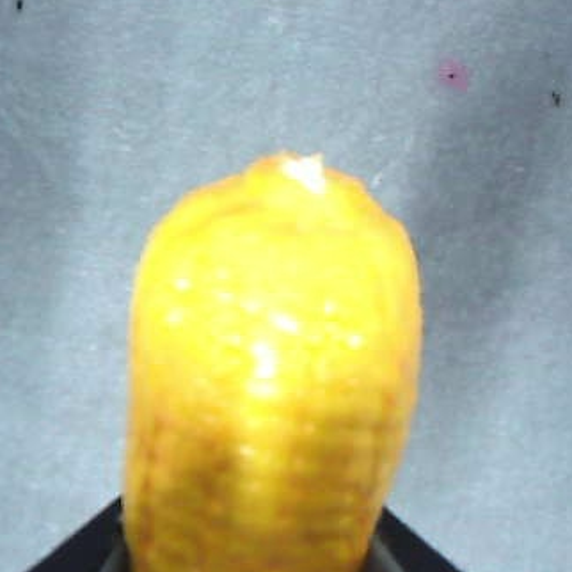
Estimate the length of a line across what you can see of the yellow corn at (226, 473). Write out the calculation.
Actual size: about 3.5 cm
Edges: (127, 468), (390, 483)
Size in pixels = sqrt((390 - 127)^2 + (483 - 468)^2) = 263 px
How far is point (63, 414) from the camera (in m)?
0.298
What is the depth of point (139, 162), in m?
0.294
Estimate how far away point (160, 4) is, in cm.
29.3
